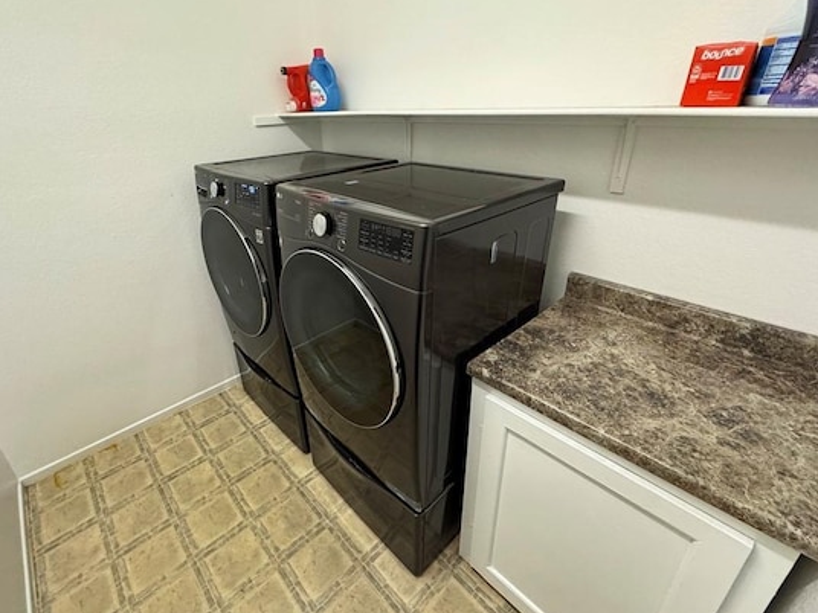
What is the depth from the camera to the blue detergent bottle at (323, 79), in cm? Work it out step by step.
Edge pixels: (320, 47), (327, 111)
Actual span across the view ≈ 29.7 cm
Span in the image = √((327 - 320)² + (111 - 47)²) = 64 px
Focal length ≈ 390 px
Distance from the camera = focal length × actual span / span in the image = 390 × 29.7 / 64 = 181.0 cm
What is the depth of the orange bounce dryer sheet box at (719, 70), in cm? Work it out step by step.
Edge pixels: (680, 105), (758, 43)
Actual span across the view ≈ 21.9 cm
Span in the image = √((758 - 680)² + (105 - 43)²) = 100 px
Distance from the camera = focal length × actual span / span in the image = 390 × 21.9 / 100 = 85.4 cm
